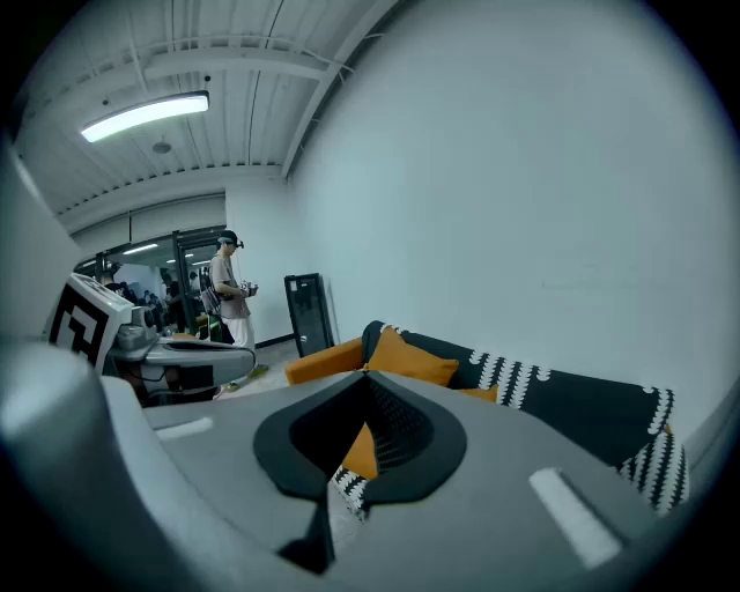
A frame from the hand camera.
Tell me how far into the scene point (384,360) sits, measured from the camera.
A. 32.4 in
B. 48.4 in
A
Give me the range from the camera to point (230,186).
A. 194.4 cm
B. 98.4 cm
A
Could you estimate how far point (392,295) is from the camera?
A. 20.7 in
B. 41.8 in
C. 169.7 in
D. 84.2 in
B
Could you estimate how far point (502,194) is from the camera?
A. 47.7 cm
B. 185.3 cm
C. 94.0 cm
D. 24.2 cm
A
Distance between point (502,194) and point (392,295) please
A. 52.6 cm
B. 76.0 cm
B
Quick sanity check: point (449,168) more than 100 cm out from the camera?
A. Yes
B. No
B
